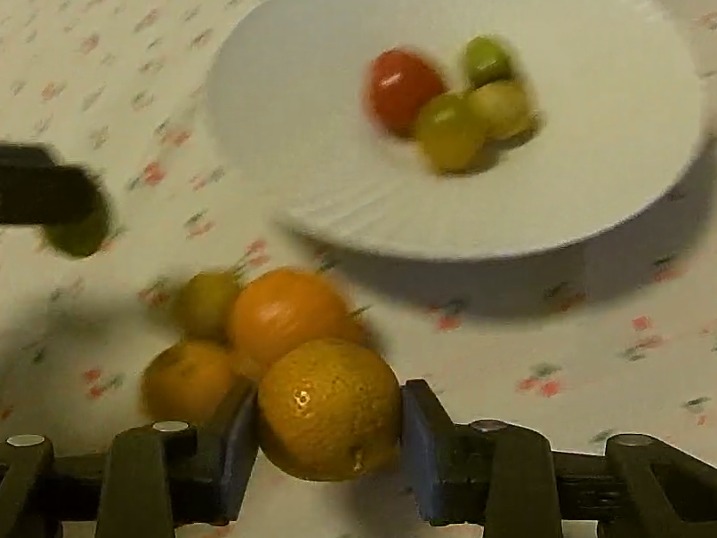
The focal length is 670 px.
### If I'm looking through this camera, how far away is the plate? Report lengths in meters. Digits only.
0.276

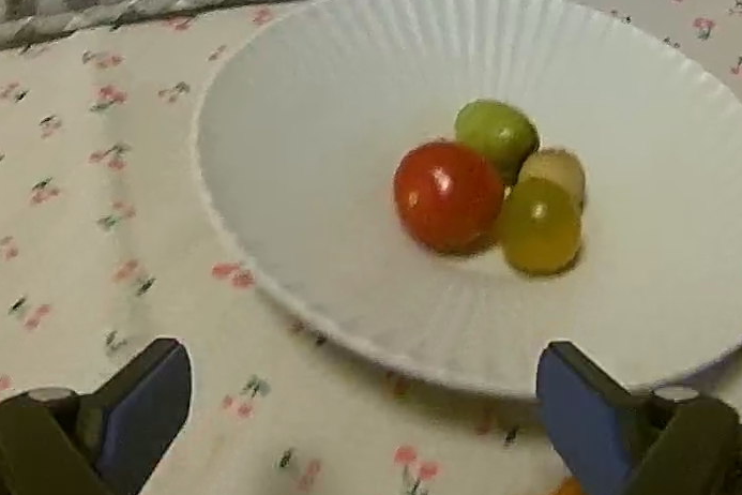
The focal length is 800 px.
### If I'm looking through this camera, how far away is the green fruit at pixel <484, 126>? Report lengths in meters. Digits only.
0.299

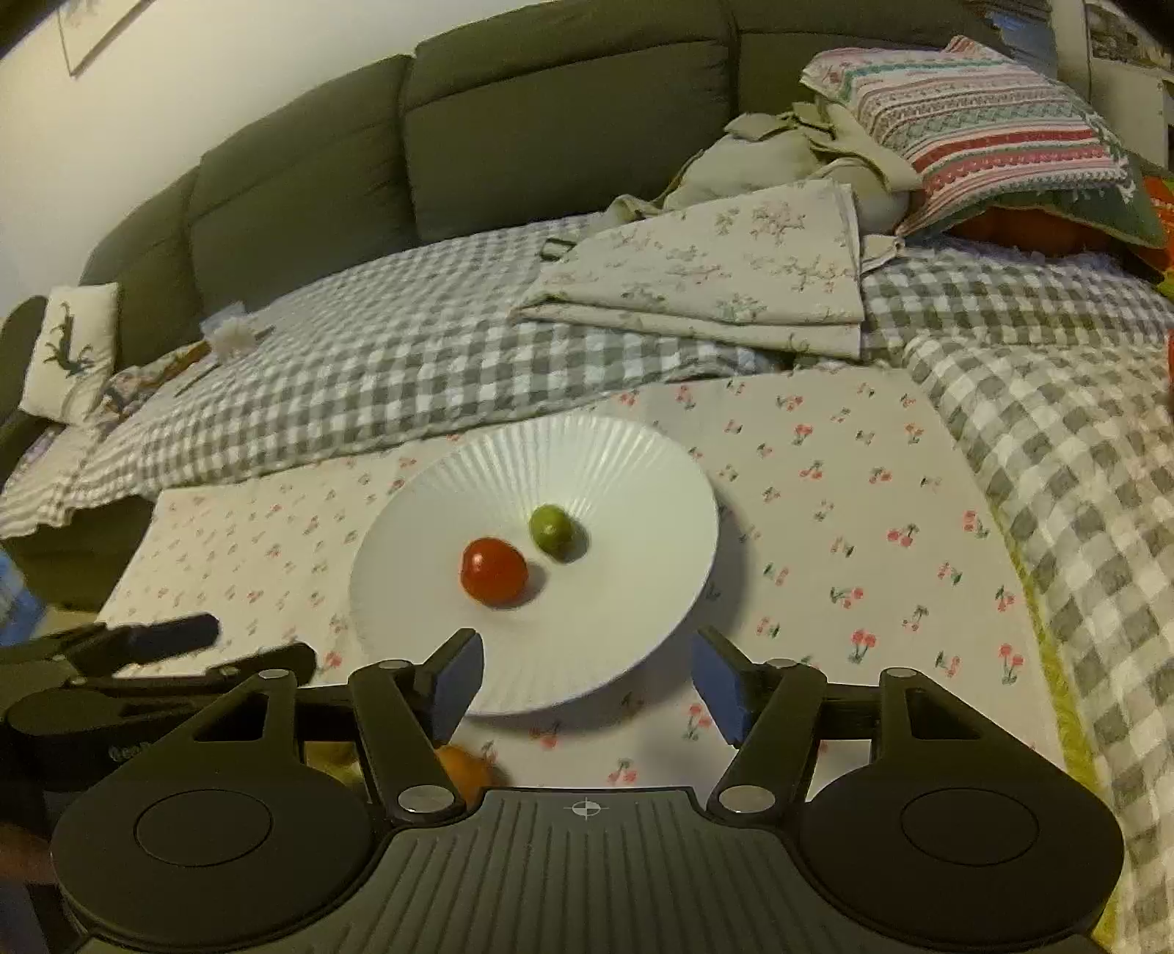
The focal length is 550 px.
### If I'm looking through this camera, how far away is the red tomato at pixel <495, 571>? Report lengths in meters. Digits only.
0.301

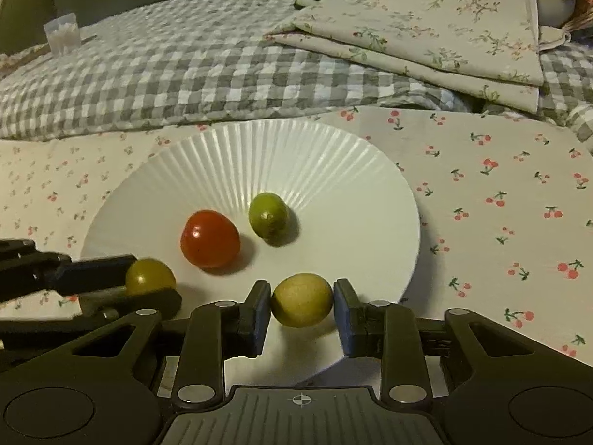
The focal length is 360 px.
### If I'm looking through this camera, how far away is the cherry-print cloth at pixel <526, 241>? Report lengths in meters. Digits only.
0.201

